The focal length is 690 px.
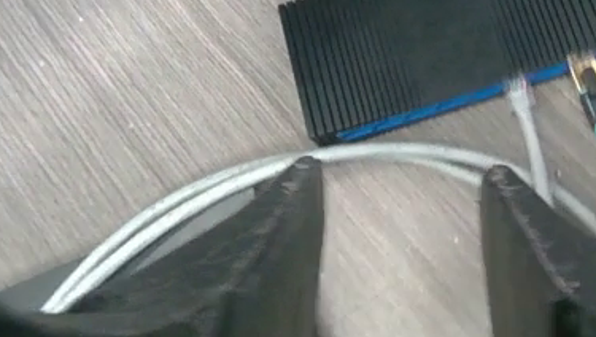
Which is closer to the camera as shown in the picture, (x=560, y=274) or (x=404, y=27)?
(x=560, y=274)

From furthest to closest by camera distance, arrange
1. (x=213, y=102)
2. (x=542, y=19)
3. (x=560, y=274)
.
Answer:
(x=213, y=102), (x=542, y=19), (x=560, y=274)

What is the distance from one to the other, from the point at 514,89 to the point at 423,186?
0.059 metres

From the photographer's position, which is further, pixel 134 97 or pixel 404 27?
pixel 134 97

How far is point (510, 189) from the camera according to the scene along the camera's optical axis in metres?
0.117

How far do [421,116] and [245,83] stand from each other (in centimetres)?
9.0

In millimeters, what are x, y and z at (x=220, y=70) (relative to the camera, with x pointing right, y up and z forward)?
(-37, 48, 345)

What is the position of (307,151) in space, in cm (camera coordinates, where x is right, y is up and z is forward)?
(0.5, 0.8, 32.0)

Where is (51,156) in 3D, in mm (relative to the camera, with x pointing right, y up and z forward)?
(-119, 7, 365)

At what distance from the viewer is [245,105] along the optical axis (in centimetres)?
33.7

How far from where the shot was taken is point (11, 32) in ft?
1.265

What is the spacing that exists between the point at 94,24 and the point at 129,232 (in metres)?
0.121

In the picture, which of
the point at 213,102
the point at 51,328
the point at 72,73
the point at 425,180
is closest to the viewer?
the point at 51,328

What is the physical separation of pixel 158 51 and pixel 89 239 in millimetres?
96

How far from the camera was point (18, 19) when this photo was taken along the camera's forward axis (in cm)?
38.6

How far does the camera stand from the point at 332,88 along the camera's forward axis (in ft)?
0.985

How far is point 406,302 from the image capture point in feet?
0.982

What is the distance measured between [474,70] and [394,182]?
0.063m

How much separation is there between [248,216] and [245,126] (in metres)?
0.225

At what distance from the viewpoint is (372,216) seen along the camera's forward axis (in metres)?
0.310

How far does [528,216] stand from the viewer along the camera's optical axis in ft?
0.342

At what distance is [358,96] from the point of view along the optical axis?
0.297 meters

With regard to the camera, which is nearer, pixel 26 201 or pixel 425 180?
pixel 425 180
